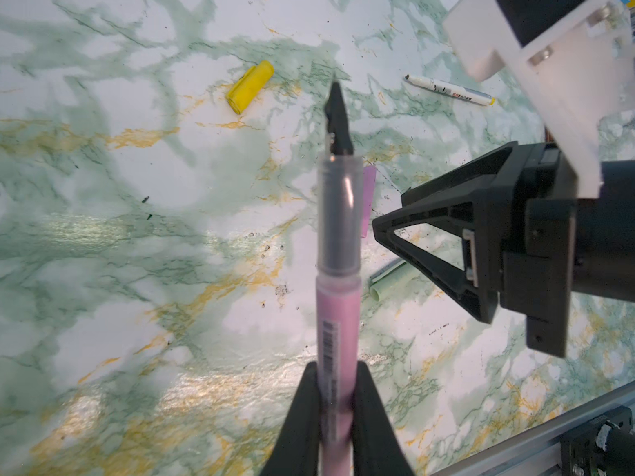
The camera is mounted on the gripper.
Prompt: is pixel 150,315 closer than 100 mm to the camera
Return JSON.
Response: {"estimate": false}

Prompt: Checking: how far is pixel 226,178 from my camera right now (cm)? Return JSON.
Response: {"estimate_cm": 18.5}

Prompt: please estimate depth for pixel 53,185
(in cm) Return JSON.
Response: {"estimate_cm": 15.0}

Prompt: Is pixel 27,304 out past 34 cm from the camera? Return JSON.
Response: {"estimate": false}

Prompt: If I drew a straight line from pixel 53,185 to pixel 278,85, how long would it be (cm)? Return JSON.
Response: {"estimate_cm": 14.6}

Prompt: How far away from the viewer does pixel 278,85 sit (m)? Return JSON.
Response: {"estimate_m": 0.202}

